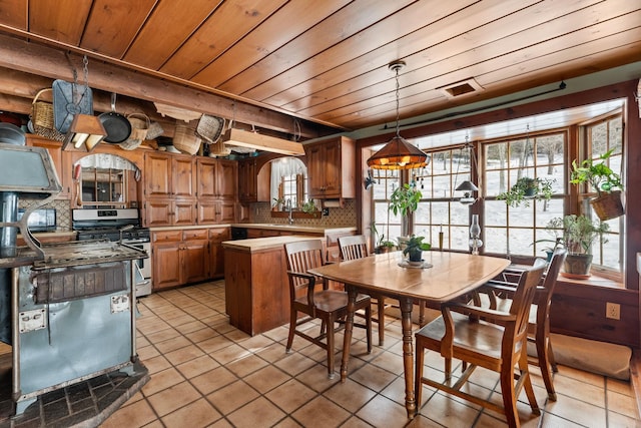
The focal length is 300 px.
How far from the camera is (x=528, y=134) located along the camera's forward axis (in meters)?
3.22

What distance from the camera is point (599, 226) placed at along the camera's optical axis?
2662 millimetres

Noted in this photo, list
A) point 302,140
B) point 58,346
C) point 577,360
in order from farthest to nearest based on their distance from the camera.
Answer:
point 302,140
point 577,360
point 58,346

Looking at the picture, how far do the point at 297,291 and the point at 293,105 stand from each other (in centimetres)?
201

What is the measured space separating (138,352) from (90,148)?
1.79 meters

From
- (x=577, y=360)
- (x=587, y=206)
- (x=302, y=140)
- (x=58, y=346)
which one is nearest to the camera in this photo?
(x=58, y=346)

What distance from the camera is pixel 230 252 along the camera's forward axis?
10.3ft

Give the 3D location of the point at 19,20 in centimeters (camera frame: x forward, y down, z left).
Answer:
(171, -111, 173)

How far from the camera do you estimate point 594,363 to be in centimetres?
222

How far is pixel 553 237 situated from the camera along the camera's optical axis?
303 cm

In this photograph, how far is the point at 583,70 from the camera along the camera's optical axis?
7.96ft

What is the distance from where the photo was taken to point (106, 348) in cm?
205

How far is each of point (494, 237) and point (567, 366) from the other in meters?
1.44

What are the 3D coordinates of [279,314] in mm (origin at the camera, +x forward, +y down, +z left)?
(3156, 1060, 429)

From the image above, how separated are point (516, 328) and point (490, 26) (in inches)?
68.8

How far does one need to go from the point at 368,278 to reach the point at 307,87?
5.90 ft

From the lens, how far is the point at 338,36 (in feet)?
6.30

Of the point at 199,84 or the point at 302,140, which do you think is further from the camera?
the point at 302,140

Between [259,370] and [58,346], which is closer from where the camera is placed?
[58,346]

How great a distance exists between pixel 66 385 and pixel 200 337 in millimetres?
1118

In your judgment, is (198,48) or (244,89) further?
(244,89)

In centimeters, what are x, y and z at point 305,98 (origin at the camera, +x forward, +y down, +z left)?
(302, -117, 15)

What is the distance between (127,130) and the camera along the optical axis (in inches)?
109
